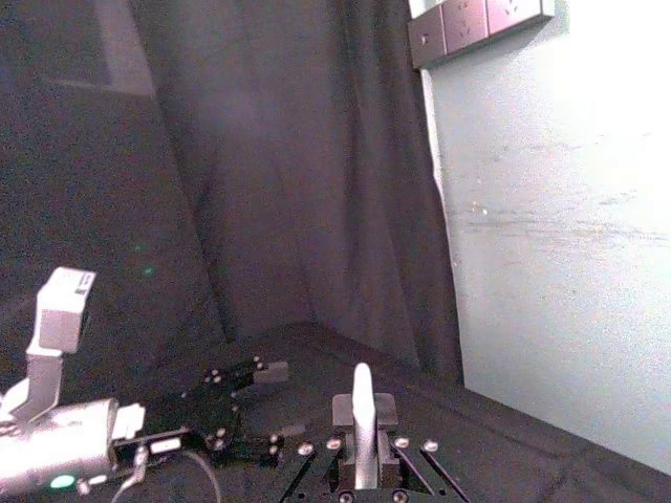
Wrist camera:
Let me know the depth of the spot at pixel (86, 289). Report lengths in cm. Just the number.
26.8
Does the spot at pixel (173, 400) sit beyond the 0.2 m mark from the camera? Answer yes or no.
Yes
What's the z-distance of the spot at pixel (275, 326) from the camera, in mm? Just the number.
876
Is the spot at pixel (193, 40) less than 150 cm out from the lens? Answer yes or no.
Yes
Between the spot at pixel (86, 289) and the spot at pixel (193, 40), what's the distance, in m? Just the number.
0.606
